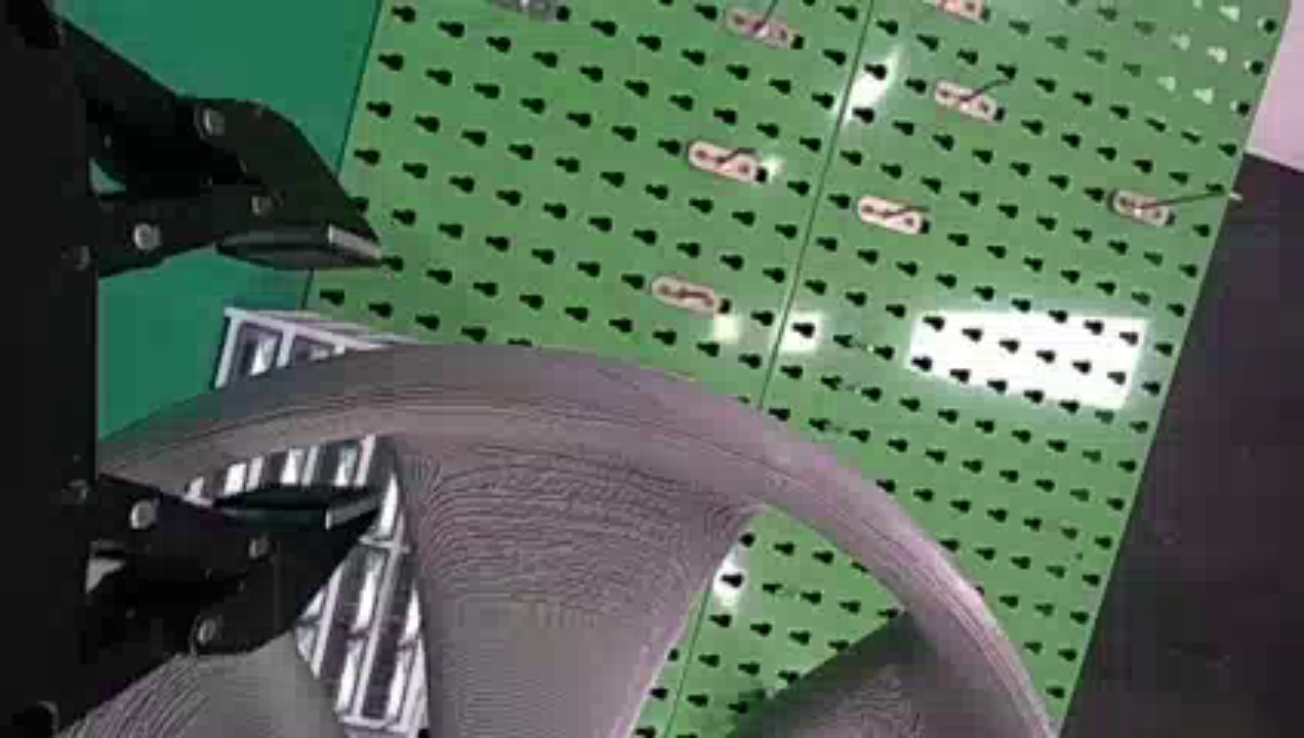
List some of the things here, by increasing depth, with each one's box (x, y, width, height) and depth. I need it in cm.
white metal rack: [188, 308, 236, 430]; 55.8 cm
green pegboard: [314, 0, 972, 735]; 74.3 cm

